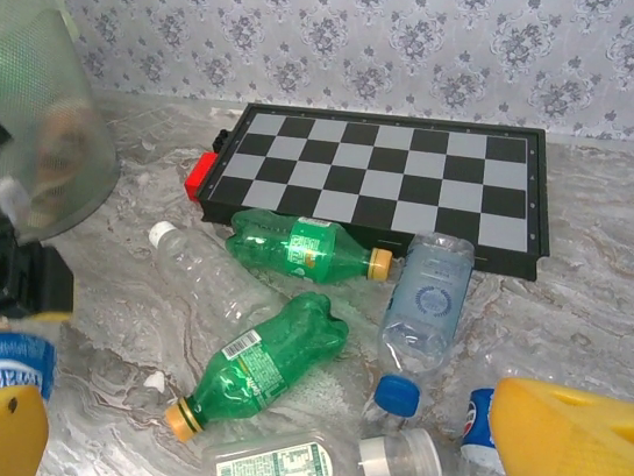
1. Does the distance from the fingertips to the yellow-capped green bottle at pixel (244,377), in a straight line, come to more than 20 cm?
Yes
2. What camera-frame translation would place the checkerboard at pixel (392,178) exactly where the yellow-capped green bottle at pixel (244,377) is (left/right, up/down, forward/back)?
15.2 cm left / 16.9 cm down / 13.5 cm back
